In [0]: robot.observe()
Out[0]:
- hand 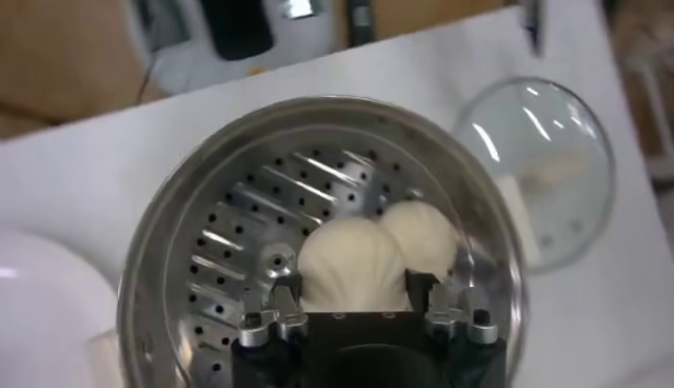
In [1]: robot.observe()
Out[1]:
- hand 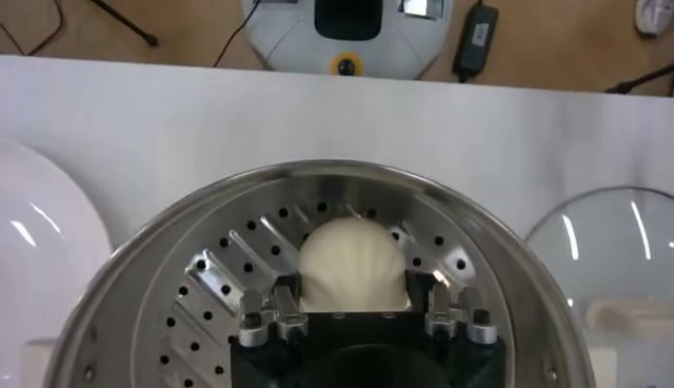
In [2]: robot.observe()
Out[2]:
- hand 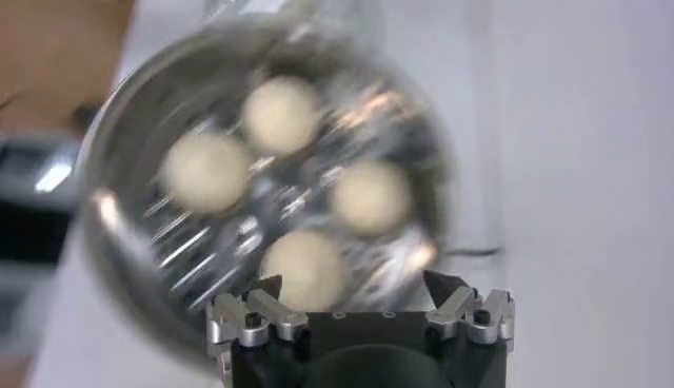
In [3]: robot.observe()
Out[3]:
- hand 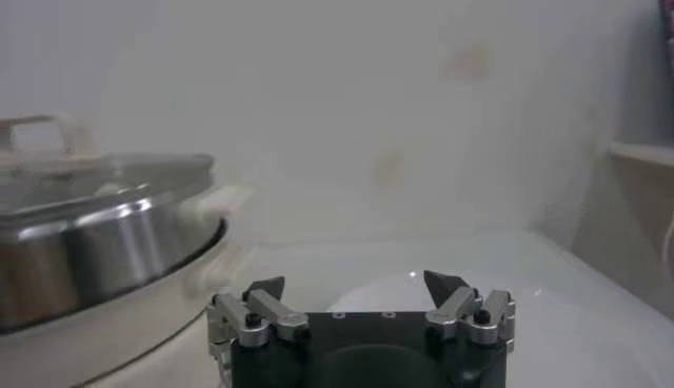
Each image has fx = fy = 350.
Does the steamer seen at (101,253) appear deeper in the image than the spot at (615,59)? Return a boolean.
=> false
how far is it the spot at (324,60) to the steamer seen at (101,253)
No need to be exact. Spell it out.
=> forty-eight centimetres
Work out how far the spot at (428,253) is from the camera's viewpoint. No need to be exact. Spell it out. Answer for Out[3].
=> sixty-one centimetres
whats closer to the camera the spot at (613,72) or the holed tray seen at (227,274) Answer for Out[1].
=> the holed tray seen at (227,274)
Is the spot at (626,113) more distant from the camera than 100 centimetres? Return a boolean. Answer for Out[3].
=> false
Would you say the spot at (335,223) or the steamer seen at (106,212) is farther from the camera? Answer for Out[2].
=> the spot at (335,223)
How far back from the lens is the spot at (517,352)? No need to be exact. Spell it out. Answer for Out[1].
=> twenty-six centimetres
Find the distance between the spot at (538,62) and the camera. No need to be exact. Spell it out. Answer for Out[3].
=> sixty centimetres
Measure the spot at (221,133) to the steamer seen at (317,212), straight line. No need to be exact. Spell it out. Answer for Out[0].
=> twelve centimetres
